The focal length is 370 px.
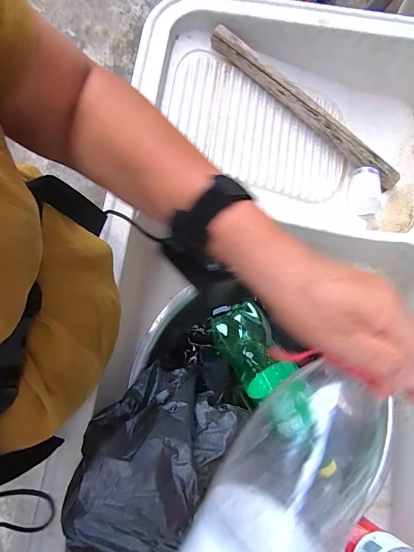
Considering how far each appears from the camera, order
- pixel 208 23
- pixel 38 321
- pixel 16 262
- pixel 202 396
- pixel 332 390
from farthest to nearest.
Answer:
pixel 208 23 > pixel 202 396 > pixel 38 321 > pixel 332 390 > pixel 16 262

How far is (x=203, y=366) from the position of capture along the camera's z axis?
629 mm

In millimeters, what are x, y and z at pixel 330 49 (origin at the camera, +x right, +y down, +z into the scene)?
(216, -397, 657)

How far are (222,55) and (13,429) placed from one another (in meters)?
0.645

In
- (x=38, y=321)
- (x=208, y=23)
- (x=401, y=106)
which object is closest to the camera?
(x=38, y=321)

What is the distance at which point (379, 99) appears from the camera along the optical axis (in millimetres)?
728

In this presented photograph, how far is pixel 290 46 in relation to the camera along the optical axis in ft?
2.169

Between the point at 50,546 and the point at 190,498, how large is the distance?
19.2 cm

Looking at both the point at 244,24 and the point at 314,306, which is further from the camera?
the point at 244,24

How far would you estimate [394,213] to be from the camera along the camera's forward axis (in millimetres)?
684

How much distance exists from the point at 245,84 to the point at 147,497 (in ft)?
2.106

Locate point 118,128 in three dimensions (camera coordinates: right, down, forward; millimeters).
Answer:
(-62, -103, 261)

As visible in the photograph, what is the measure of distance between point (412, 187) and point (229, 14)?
1.462 feet

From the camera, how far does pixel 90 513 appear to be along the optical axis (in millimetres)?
386

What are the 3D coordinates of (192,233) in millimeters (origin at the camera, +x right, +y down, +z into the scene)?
(-10, -30, 263)

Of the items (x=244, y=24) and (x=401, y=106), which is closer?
(x=244, y=24)

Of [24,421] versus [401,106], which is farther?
[401,106]

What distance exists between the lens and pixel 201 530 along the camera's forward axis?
231 millimetres

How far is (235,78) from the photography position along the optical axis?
65.6 centimetres

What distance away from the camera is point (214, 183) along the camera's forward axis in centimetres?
25.3

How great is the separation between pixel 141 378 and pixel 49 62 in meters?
0.408

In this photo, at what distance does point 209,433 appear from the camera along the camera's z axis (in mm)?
479

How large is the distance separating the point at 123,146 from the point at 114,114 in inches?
0.91
